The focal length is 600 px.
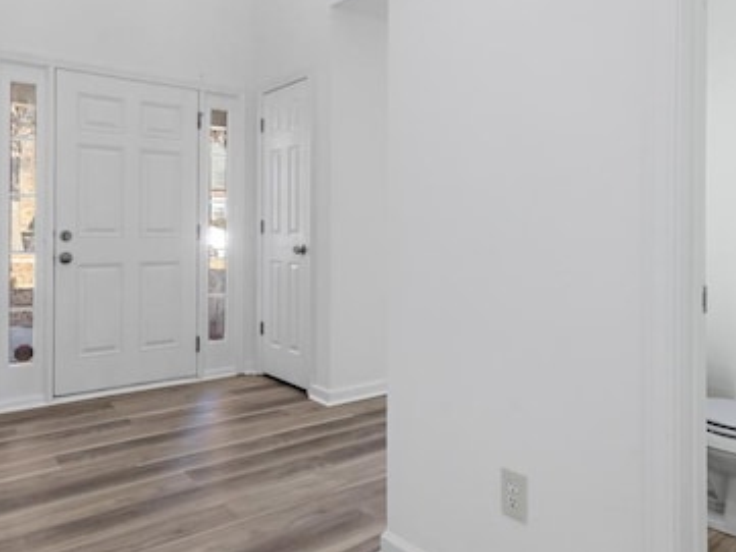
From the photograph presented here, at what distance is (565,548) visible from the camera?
4.78 feet

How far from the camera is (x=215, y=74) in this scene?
4140mm

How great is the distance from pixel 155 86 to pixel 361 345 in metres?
2.19

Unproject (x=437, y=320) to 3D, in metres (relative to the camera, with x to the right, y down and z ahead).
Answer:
(0.20, 0.13, 1.79)

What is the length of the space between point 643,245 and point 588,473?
53cm

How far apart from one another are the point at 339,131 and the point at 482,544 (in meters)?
2.56

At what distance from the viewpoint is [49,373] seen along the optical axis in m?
3.66

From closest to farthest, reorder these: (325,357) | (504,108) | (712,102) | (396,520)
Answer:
(504,108), (396,520), (712,102), (325,357)

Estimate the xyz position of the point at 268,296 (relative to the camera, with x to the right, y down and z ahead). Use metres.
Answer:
(-0.70, 0.13, 4.22)

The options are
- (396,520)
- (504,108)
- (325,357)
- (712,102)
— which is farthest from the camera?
(325,357)

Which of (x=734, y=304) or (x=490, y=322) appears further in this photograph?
(x=734, y=304)

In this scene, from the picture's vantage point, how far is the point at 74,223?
3.68m

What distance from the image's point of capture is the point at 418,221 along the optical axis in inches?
72.4

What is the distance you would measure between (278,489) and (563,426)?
4.69 ft

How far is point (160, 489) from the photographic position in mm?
2493

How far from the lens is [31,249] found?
3.59 metres

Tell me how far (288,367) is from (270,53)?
2179mm

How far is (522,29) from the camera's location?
4.86 ft

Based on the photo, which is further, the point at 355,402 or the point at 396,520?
the point at 355,402

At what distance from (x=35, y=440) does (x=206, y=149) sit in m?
2.09

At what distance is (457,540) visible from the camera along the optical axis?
175 cm

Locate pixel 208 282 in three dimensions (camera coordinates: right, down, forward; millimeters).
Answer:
(-1123, 33, 4239)

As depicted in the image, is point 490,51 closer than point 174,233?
Yes
